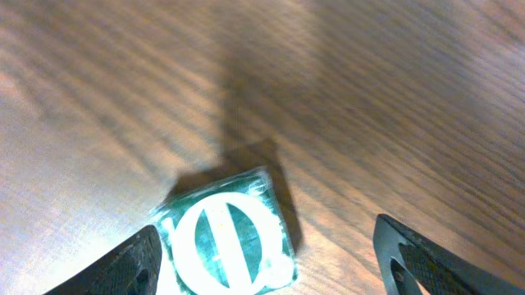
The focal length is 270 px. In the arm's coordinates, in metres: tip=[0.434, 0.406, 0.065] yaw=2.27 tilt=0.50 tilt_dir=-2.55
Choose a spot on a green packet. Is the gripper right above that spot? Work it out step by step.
Green packet: pixel (221, 226)
Going straight down, the gripper lands at: (255, 220)
Gap right in the image: about -0.016 m
Gap up in the image: about -0.004 m
Image right, in the arm's axes = (cos(yaw), sin(yaw)) = (cos(2.27), sin(2.27)) = (-0.644, 0.765)
Image up, in the arm's axes = (-sin(yaw), cos(yaw)) = (-0.765, -0.644)
Move = gap right * image right + gap up * image up = -0.016 * (-0.644, 0.765) + (-0.004) * (-0.765, -0.644) = (0.013, -0.010) m
Goal = tip + move = (0.434, 0.406) + (0.013, -0.010) = (0.447, 0.396) m
Length of the move = sqrt(0.013^2 + (-0.010)^2) = 0.016 m
Lined up (within 0.02 m)? 0.016 < 0.02, so yes
